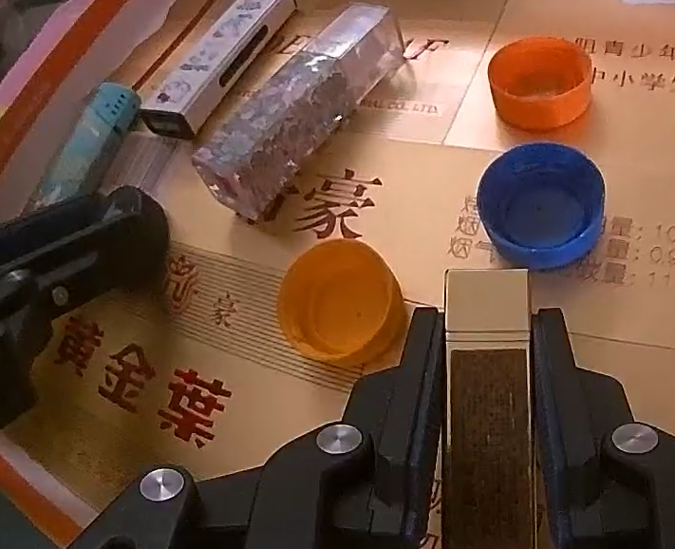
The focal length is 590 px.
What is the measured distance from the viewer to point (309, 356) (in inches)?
5.53

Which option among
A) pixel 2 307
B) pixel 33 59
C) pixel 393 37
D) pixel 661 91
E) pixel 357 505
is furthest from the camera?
pixel 33 59

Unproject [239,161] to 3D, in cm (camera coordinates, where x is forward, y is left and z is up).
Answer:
(16.1, 2.8, 3.0)

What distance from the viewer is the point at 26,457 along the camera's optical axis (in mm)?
175

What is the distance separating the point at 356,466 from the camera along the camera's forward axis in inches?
3.17

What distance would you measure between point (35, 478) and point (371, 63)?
0.585 ft

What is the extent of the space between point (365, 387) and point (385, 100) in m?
0.113

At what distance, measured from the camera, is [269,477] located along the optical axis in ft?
0.252

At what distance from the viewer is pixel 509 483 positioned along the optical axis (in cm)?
10.0

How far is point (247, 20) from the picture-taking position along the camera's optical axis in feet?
0.709

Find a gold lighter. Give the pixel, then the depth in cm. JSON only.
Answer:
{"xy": [490, 407], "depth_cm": 10.7}

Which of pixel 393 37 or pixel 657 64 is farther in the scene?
pixel 393 37

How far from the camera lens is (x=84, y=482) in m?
0.162

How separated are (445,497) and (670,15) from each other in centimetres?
16.6

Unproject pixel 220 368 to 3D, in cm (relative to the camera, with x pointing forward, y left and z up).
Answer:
(16.1, 3.3, -2.6)

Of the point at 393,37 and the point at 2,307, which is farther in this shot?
the point at 393,37

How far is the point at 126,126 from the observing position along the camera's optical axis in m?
0.222

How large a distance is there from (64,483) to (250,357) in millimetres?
80
